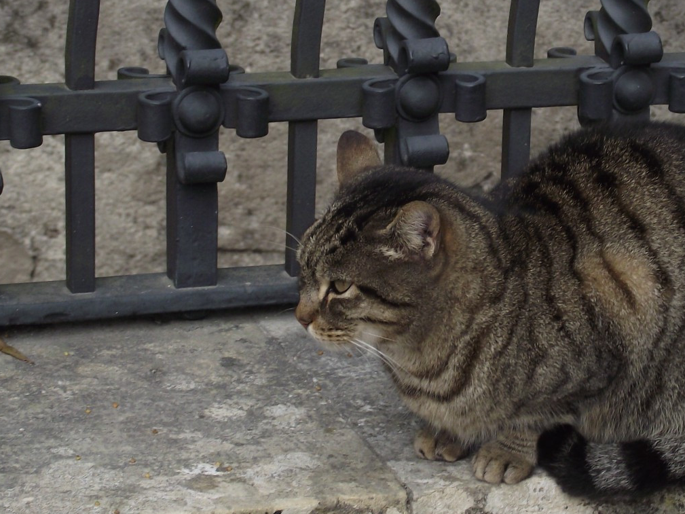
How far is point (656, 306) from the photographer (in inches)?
95.9

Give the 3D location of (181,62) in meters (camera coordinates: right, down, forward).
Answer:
(-0.30, -0.36, 2.71)

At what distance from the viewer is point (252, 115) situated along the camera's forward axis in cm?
273

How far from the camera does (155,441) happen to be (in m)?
2.48

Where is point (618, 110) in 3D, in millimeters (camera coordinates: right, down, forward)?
(546, -291, 2840)

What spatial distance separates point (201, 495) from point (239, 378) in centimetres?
48

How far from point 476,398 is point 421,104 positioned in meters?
0.65

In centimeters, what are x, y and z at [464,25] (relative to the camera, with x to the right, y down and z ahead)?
(34, -65, 408)

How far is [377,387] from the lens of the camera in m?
2.73

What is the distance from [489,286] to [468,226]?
0.11 metres

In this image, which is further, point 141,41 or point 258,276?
point 141,41

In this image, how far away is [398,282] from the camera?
7.83ft

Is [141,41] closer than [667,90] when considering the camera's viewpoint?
No

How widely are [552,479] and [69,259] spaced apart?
3.52ft

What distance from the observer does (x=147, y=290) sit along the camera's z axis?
290 cm

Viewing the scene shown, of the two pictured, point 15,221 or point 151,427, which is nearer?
point 151,427

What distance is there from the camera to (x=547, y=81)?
2816mm

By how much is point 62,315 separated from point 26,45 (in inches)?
52.6

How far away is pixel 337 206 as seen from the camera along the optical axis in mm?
2498

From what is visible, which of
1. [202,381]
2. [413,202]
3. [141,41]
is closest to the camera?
[413,202]

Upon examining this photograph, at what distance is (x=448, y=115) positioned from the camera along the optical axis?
13.9 ft

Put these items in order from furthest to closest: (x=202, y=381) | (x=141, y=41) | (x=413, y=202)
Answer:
(x=141, y=41), (x=202, y=381), (x=413, y=202)

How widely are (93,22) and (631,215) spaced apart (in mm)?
1058
